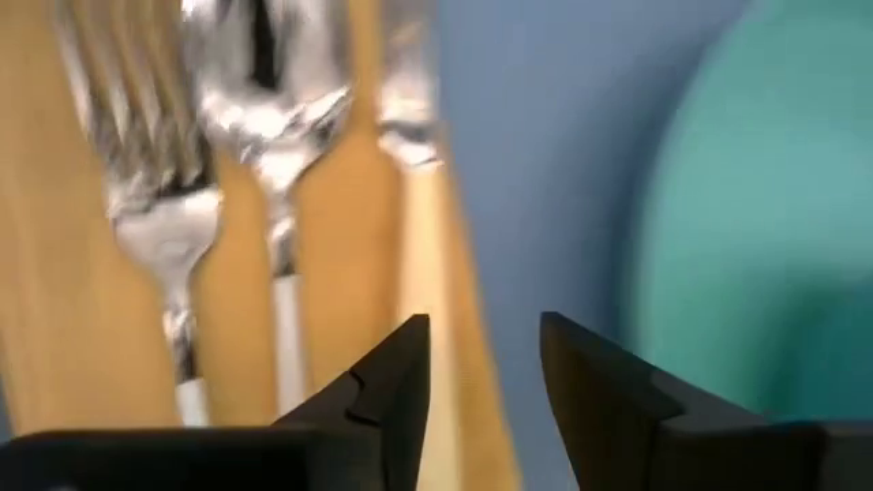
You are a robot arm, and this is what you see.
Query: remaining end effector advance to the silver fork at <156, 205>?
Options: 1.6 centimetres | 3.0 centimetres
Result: 3.0 centimetres
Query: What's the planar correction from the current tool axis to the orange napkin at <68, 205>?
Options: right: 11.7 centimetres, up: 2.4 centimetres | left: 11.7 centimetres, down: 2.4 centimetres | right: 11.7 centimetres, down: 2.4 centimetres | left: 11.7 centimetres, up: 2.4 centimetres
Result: left: 11.7 centimetres, up: 2.4 centimetres
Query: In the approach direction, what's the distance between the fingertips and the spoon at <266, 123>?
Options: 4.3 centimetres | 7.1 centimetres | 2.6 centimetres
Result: 4.3 centimetres
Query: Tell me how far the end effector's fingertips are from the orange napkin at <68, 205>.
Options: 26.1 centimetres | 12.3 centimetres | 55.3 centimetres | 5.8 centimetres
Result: 12.3 centimetres
